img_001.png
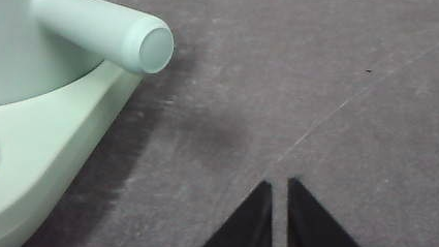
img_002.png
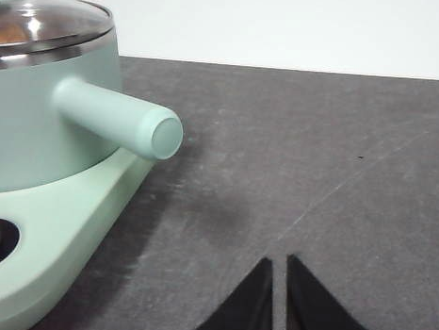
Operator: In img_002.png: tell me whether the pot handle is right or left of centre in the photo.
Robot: left
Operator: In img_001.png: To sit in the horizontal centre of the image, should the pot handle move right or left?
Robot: right
